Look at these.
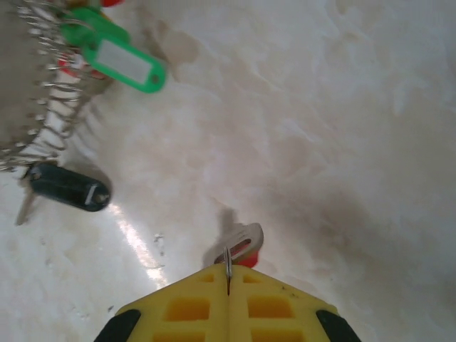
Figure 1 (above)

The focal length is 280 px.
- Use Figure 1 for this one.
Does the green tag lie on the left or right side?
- left
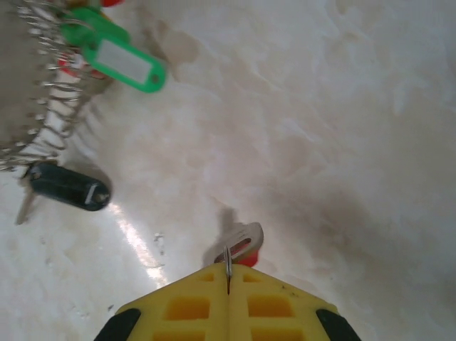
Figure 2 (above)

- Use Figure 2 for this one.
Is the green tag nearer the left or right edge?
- left
